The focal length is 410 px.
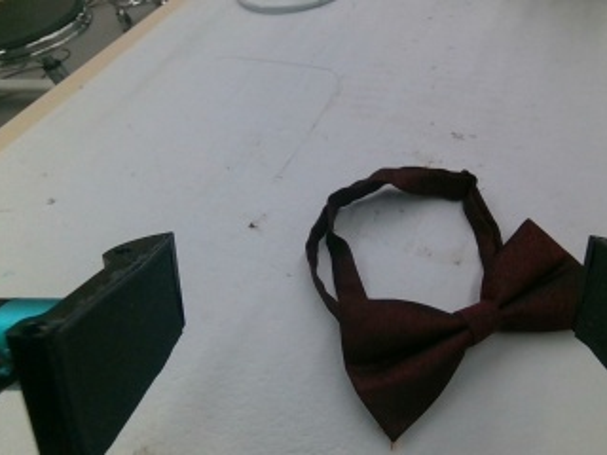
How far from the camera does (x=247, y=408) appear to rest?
0.618 feet

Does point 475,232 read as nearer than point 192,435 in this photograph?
No

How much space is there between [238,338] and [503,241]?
0.487ft

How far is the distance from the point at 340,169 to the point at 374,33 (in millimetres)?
174

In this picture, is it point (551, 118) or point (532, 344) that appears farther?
point (551, 118)

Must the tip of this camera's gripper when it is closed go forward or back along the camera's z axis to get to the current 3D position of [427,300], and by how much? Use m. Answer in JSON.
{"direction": "forward", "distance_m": 0.089}

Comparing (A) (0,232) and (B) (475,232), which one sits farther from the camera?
(A) (0,232)

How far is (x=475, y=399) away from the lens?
170 mm

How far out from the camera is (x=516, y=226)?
21.7 centimetres

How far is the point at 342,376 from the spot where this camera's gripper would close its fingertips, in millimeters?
97

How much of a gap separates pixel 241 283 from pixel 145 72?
0.26 m

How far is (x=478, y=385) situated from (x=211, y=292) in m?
0.14

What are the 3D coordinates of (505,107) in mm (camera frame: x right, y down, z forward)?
(142, -85, 277)

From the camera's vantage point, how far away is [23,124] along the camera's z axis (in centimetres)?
40.9

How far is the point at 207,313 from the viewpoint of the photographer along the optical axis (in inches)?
8.78

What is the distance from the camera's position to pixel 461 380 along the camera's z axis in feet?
0.58

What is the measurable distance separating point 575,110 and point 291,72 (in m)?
0.22

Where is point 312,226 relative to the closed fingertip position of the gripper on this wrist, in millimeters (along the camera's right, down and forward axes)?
(-13, -8, 132)

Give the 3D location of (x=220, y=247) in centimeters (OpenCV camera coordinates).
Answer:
(-4.8, 1.2, 24.9)

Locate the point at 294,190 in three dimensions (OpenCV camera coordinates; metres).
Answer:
(-0.005, -0.024, 0.265)

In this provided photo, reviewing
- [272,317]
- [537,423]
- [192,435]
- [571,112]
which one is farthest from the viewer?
[571,112]

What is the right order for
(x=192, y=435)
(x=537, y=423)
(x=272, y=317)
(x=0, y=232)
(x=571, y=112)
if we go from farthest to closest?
(x=0, y=232) > (x=571, y=112) > (x=272, y=317) > (x=192, y=435) > (x=537, y=423)

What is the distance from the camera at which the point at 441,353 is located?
0.17 meters

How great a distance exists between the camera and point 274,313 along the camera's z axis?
21.5 cm

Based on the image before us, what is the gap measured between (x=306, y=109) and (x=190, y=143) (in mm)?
91

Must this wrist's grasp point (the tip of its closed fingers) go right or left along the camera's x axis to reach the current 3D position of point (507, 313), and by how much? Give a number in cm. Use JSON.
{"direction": "right", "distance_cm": 7.3}

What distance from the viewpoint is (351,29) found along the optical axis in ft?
1.24
